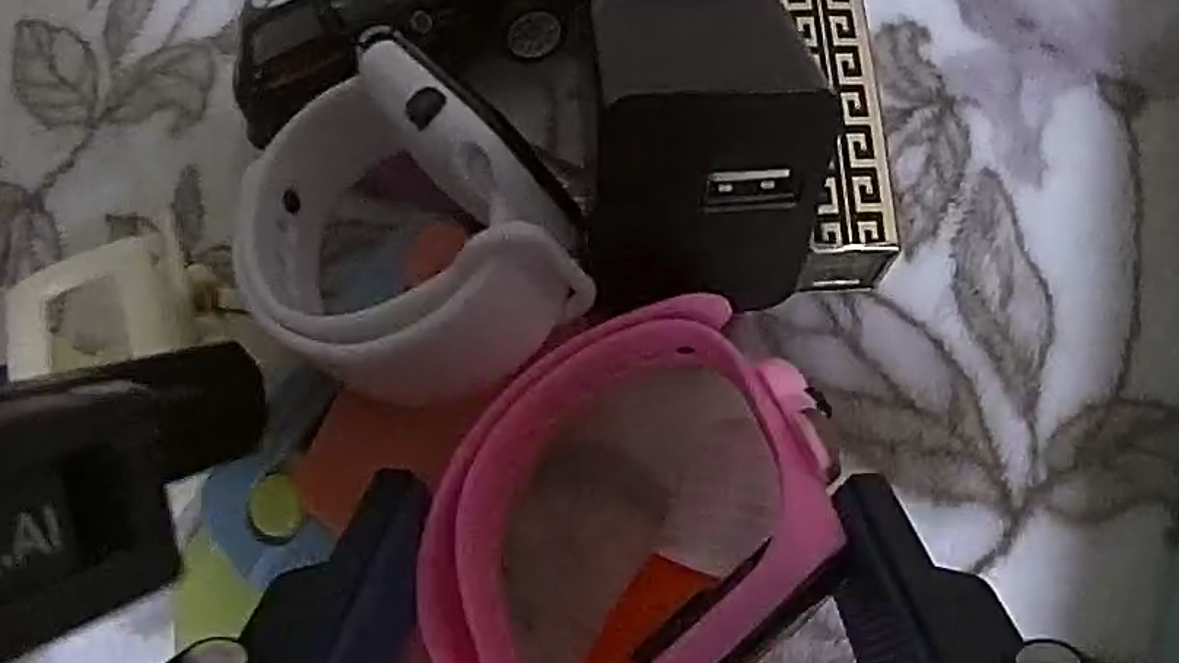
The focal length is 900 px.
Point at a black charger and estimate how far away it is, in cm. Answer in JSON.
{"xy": [714, 102], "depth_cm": 10.5}
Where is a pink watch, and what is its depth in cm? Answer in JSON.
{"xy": [721, 630], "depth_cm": 10.1}
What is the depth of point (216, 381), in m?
0.12
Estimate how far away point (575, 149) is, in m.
0.16
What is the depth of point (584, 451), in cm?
14.6
